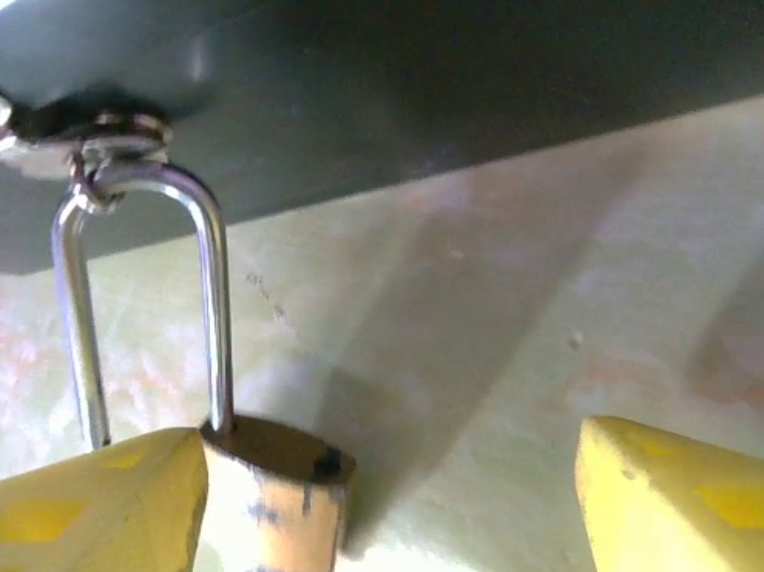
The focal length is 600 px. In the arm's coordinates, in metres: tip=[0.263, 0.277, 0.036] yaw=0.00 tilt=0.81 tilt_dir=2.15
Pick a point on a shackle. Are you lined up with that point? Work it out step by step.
Shackle: pixel (94, 191)
Where the gripper would land if it went straight down: (450, 433)
Gap right in the picture ≈ -0.023 m
Gap up in the picture ≈ 0.037 m
Picture right, in the arm's axes = (cos(yaw), sin(yaw)) = (cos(0.00), sin(0.00)) = (1.000, 0.000)
Picture up, in the arm's axes = (-sin(yaw), cos(yaw)) = (0.000, 1.000)
Move = gap right · picture right + gap up · picture up = -0.023 · (1.000, 0.000) + 0.037 · (0.000, 1.000) = (-0.023, 0.037) m
Goal = tip + move = (0.263, 0.277) + (-0.023, 0.037) = (0.240, 0.314) m
Length of the move = √((-0.023)² + 0.037²) = 0.044 m
Lined up (within 0.02 m)? 0.044 ≥ 0.02, so no
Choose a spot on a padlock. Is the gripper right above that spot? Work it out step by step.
Padlock: pixel (280, 481)
Where the gripper would land if it went straight down: (450, 433)
Gap right in the picture ≈ -0.023 m
Gap up in the picture ≈ -0.007 m
Picture right, in the arm's axes = (cos(yaw), sin(yaw)) = (cos(0.00), sin(0.00)) = (1.000, 0.000)
Picture up, in the arm's axes = (-sin(yaw), cos(yaw)) = (0.000, 1.000)
Move = gap right · picture right + gap up · picture up = -0.023 · (1.000, 0.000) + (-0.007) · (0.000, 1.000) = (-0.023, -0.007) m
Goal = tip + move = (0.263, 0.277) + (-0.023, -0.007) = (0.240, 0.270) m
Length of the move = √((-0.023)² + (-0.007)²) = 0.024 m
Lined up (within 0.02 m)? 0.024 ≥ 0.02, so no
